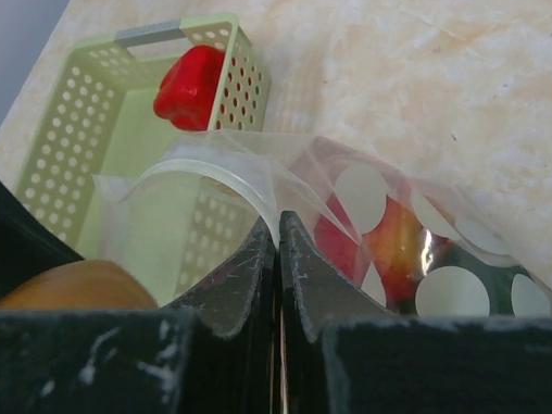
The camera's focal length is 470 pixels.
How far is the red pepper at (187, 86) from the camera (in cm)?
42.5
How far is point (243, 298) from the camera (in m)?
0.081
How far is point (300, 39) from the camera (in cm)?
46.7
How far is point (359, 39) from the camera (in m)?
0.437
